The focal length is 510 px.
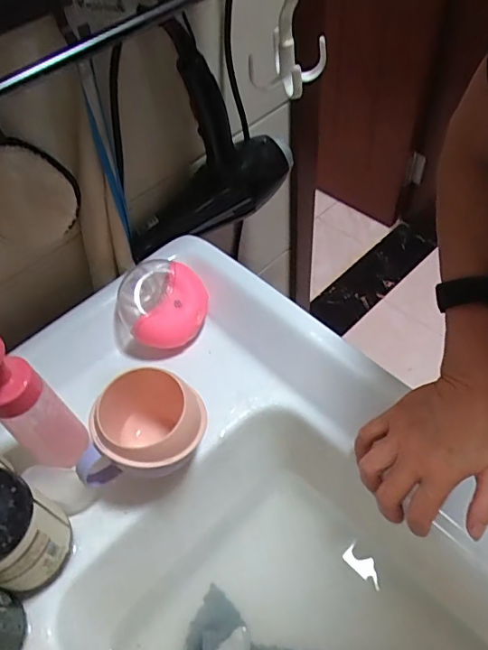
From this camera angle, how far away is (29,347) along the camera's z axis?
1.801 ft

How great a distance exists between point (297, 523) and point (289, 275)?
24.19 inches

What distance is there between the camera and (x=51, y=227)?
0.524m

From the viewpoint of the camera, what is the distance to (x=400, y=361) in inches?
57.81

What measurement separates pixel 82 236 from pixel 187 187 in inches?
6.90

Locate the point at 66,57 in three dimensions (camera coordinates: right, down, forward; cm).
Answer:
(-12.4, -18.7, 35.4)

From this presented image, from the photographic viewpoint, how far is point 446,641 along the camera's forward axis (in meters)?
0.491

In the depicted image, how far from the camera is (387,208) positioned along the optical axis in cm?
203.6

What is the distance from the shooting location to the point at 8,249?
537 mm

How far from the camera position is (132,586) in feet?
1.617

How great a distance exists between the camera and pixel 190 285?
57.1cm

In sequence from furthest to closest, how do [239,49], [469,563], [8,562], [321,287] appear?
1. [321,287]
2. [239,49]
3. [469,563]
4. [8,562]

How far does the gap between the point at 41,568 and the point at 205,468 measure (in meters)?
0.176

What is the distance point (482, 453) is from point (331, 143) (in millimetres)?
1423

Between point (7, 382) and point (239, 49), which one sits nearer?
point (7, 382)

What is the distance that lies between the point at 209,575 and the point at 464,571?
0.252 meters

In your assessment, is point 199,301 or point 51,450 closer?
point 51,450

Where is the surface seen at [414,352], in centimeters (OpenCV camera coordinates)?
(49.3, 8.0, 146.7)

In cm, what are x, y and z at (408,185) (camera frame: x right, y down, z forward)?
(56.5, -47.8, 173.5)

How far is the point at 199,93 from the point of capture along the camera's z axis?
1.876ft

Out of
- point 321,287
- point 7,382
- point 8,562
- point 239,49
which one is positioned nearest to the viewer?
point 8,562

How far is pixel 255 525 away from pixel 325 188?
4.753ft

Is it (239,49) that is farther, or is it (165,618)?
(239,49)
